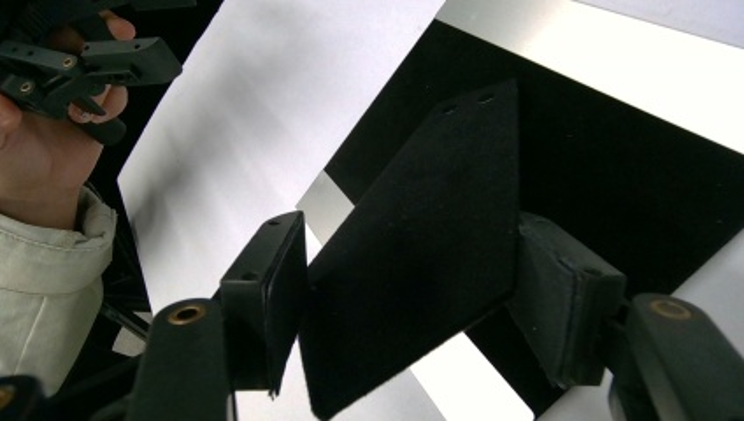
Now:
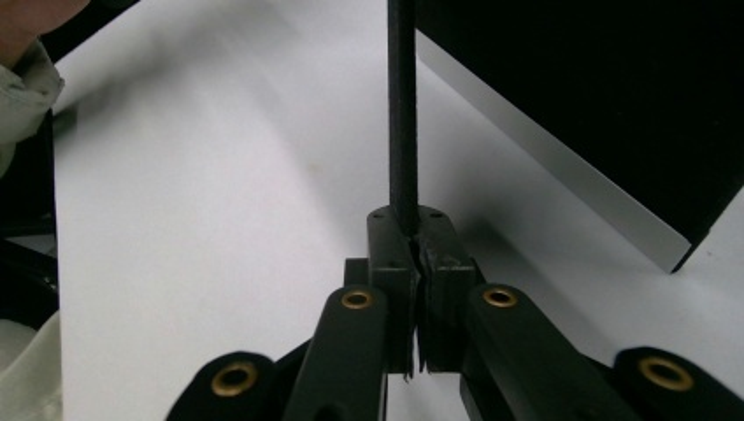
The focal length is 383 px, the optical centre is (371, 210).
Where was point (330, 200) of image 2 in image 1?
hidden
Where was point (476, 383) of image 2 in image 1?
on the gripper
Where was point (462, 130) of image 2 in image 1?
hidden
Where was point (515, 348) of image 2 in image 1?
on the gripper
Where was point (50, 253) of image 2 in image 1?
hidden
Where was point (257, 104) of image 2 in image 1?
hidden
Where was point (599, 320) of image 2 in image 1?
out of view
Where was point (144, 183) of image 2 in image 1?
hidden
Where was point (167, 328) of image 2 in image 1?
out of view
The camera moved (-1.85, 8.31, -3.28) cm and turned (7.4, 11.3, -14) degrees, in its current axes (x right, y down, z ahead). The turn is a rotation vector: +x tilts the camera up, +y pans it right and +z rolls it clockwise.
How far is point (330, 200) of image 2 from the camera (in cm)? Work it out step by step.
In image 1: hidden, so can't triangulate
Depth by eye: about 19.1 cm
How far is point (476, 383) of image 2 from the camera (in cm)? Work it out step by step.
In image 1: it moves with the camera, so can't triangulate
Depth by eye: about 7.0 cm
